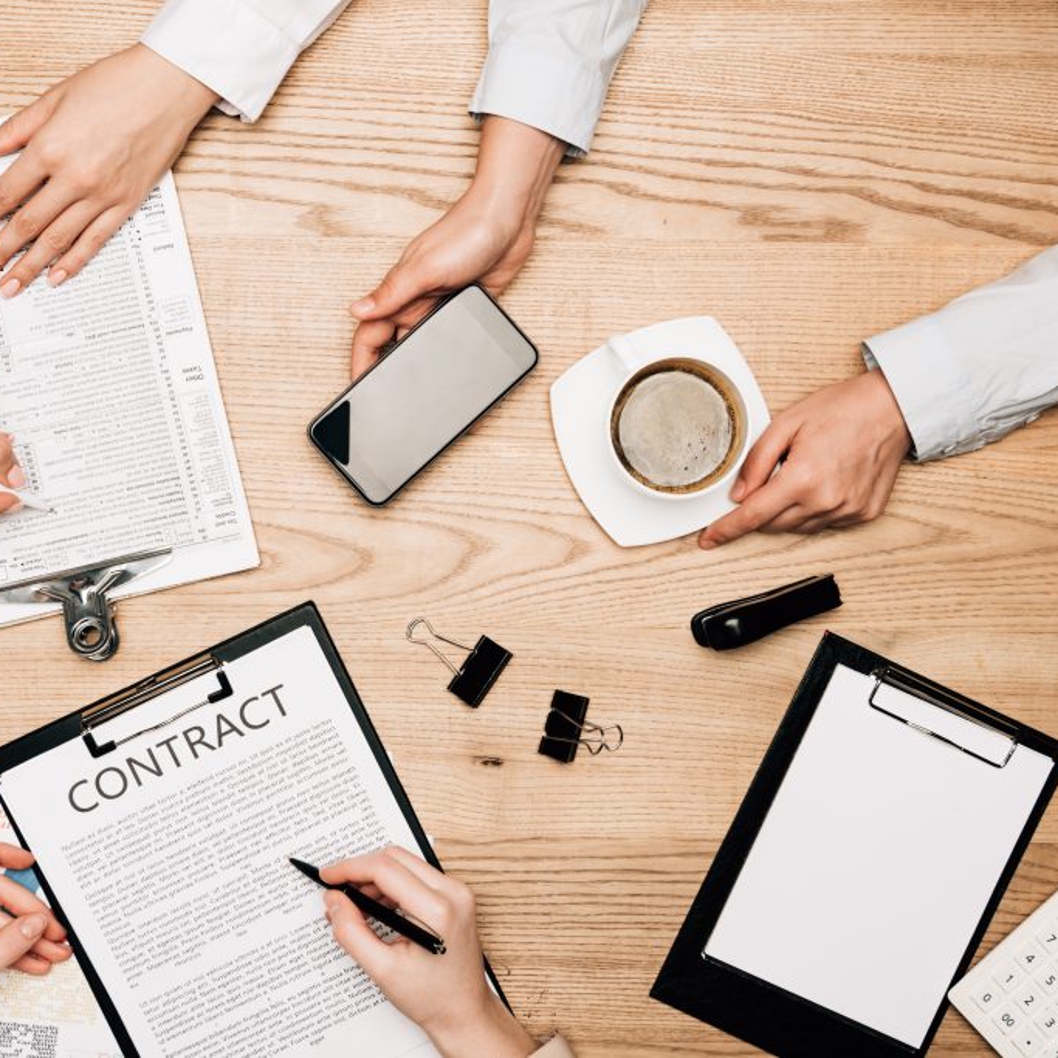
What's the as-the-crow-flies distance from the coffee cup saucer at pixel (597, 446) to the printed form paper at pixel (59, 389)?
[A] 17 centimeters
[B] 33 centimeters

[B] 33 centimeters

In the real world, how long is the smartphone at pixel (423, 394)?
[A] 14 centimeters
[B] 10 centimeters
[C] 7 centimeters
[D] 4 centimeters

[A] 14 centimeters

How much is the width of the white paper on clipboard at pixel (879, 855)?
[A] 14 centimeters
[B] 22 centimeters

[A] 14 centimeters

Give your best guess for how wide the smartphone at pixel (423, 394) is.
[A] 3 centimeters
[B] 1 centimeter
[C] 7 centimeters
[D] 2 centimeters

[C] 7 centimeters

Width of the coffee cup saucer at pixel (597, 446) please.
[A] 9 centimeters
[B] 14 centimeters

[B] 14 centimeters

